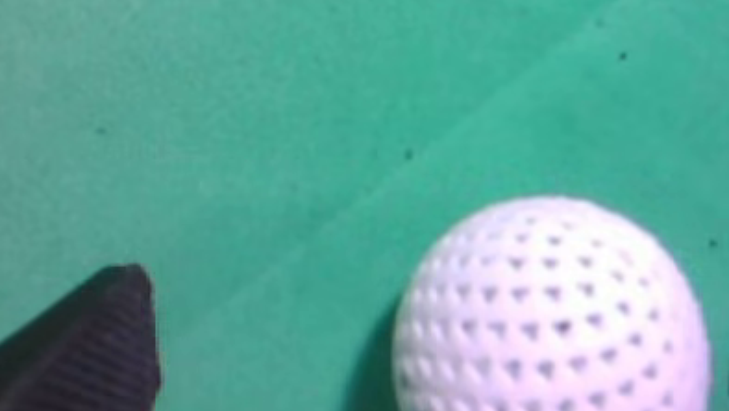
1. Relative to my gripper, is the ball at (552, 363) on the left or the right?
right
